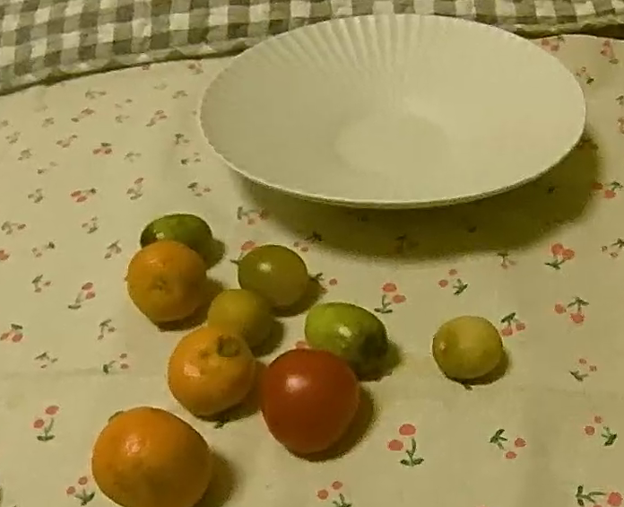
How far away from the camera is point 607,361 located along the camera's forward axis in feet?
0.858

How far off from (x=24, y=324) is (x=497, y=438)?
0.234 m

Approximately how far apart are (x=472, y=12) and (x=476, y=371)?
0.323 m

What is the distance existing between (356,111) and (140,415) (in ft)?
0.830

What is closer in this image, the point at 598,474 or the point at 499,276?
the point at 598,474

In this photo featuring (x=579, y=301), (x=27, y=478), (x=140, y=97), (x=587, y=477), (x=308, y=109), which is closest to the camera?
(x=587, y=477)

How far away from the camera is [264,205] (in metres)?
0.363

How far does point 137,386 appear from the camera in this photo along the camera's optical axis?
0.909ft

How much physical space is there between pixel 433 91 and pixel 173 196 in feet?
0.575

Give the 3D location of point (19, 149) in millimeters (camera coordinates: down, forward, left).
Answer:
(-82, 457, 212)

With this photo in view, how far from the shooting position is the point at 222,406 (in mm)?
254

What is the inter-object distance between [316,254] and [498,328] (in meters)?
0.098

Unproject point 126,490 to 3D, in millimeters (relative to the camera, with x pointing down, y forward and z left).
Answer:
(81, 214, 64)

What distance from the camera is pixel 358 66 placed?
431 millimetres

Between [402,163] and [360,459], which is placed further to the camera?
[402,163]

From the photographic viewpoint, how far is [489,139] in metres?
0.370

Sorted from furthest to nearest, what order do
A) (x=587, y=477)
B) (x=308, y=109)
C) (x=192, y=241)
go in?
(x=308, y=109) → (x=192, y=241) → (x=587, y=477)

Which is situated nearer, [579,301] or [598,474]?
[598,474]

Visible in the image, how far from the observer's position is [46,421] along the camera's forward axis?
0.269 metres

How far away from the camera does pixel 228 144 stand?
35.1 centimetres

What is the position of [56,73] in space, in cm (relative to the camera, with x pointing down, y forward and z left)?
(-15.4, 51.2, 20.5)

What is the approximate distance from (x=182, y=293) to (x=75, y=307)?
0.071 m

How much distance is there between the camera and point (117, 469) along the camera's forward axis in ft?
0.706
